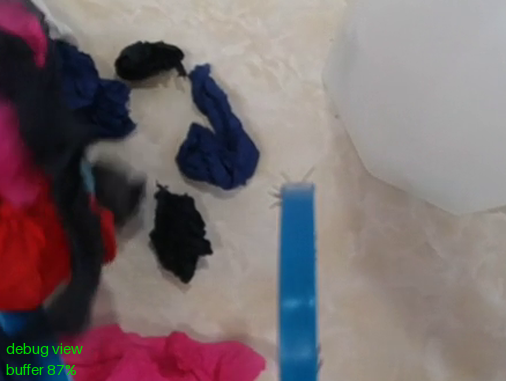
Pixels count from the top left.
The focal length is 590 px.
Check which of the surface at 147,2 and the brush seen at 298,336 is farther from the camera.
the surface at 147,2
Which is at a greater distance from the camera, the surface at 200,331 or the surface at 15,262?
the surface at 200,331
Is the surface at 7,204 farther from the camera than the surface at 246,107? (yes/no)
no
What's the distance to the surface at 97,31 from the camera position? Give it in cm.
roughly 31.3 cm
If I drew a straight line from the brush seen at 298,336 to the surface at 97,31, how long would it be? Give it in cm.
roughly 25.0 cm
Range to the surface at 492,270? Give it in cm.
roughly 33.7 cm
